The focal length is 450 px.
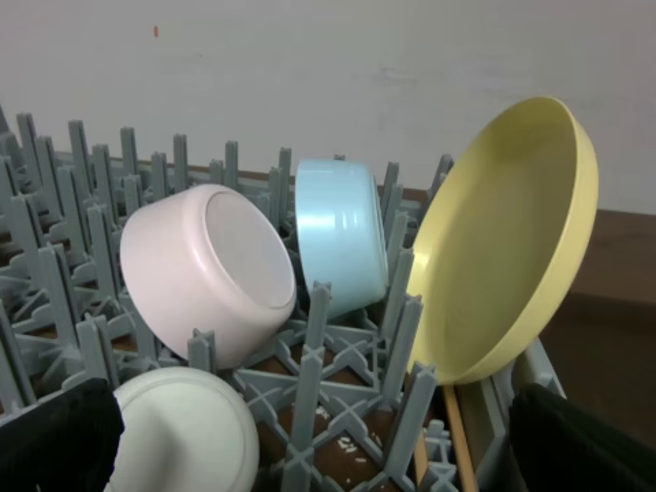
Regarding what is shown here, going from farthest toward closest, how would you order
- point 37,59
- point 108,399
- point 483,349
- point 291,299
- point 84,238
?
point 37,59 > point 84,238 > point 291,299 > point 483,349 > point 108,399

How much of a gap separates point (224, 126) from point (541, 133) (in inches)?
16.54

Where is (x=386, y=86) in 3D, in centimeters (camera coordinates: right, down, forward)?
(7.2, -19.9, 55.7)

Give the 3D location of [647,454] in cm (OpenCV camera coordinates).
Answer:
(4.7, 3.1, 6.6)

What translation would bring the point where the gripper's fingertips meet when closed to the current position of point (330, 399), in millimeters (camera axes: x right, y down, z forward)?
(5, 62, 180)

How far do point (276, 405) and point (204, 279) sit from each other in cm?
9.6

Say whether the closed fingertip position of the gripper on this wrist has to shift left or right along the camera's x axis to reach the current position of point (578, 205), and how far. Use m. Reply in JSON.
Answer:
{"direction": "right", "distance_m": 0.113}

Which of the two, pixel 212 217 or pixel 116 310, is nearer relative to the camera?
pixel 212 217

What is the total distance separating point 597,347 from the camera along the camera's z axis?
37.5 centimetres

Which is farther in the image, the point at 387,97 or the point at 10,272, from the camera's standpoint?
the point at 387,97

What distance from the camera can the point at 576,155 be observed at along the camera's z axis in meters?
0.208

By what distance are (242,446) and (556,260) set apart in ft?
0.480

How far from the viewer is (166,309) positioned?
23.1 cm

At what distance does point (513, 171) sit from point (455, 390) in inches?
5.88

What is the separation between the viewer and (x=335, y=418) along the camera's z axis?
0.850ft

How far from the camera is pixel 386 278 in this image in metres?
0.296

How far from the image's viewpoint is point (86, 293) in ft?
1.094

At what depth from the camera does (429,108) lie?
0.571 meters

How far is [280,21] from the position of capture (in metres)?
0.518

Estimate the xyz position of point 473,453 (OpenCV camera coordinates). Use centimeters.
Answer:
(8.2, 11.7, 25.2)

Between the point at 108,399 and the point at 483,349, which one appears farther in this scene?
the point at 483,349

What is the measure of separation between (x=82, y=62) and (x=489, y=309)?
1.808 ft

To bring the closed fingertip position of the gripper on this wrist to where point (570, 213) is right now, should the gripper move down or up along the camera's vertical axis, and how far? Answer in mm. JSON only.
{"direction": "up", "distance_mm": 48}

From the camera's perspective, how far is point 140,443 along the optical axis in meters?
0.134

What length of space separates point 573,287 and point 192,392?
0.429 m

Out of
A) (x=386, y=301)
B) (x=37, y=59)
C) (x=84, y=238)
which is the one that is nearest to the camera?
(x=386, y=301)

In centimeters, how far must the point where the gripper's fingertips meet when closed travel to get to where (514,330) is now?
13.4
